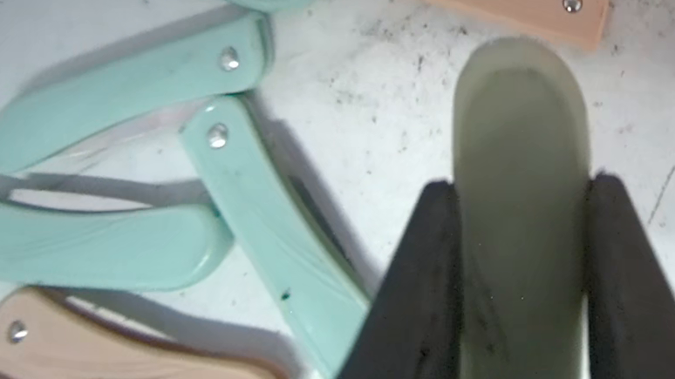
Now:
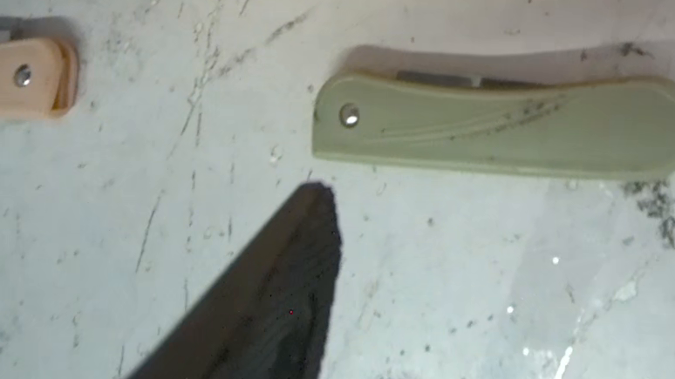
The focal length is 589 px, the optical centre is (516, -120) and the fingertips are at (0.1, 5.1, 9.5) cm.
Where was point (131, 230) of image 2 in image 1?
[646, 181]
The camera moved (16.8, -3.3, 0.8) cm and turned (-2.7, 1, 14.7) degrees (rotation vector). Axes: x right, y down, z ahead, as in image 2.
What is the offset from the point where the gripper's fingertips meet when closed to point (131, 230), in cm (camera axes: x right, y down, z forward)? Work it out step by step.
Same point in image 1: (646, 181)
Lens distortion: small
With the camera's turn undone = (646, 181) rotated by (2.7, -1, -14.7) degrees = (699, 106)
Disparity in x = 699 − 131 = 568 px
Pixels from centre = 699 − 516 = 183 px
Depth = (focal length × move right − pixels from centre × move ahead) ÷ disparity = (589 × 16.8 − 183 × 0.8) ÷ 568 = (9895.2 − 146.4) ÷ 568 = 9748.8 ÷ 568 = 17.2 cm
Right of the camera ≈ -11.3 cm
Down from the camera ≈ 9.6 cm
From the fingertips = (right, down, depth) − fingertips = (-11.3, 9.6, 17.2) − (0.1, 5.1, 9.5) = (-11.4, 4.5, 7.7) cm
Would the fingertips close on that exact spot? no
